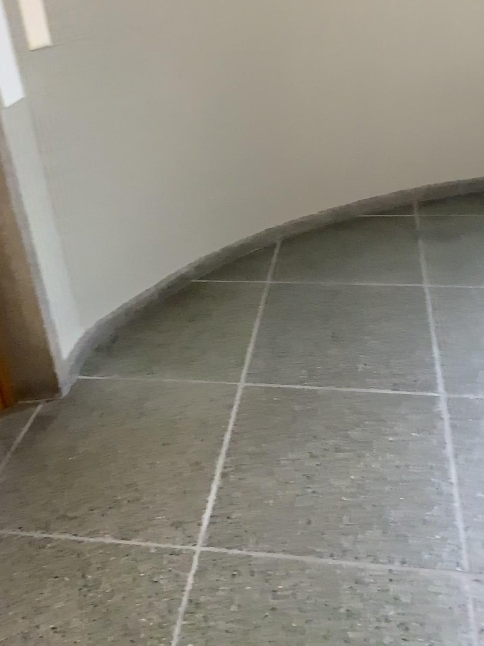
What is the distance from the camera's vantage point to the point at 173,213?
2.89 metres

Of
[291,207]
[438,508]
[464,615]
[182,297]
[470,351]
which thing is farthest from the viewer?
[291,207]

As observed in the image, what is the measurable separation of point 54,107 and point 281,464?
1.38 metres

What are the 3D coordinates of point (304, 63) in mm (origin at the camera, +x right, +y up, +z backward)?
(282, 1173, -3005)

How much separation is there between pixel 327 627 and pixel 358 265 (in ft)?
5.81

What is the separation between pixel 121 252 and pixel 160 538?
1.25m

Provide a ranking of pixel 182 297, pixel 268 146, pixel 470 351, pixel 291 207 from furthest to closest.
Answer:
pixel 291 207
pixel 268 146
pixel 182 297
pixel 470 351

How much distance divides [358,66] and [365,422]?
1.81 m

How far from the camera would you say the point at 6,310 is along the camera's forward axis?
2204 millimetres

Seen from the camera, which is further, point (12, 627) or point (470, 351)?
point (470, 351)

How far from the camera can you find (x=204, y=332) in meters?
2.68

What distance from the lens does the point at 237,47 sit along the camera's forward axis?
2.79 metres

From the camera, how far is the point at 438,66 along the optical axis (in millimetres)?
3284

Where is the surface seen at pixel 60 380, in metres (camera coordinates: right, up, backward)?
(-0.64, -0.20, -2.41)

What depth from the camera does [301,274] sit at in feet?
9.90

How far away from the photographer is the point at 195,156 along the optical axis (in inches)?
113

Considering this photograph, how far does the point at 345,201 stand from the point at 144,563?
7.37 ft

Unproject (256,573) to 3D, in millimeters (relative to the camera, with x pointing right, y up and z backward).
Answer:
(36, -622, -1736)

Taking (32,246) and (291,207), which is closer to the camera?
(32,246)

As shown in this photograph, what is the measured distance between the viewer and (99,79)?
2367 millimetres

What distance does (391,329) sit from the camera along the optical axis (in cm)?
261

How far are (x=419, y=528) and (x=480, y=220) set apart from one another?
2032 mm
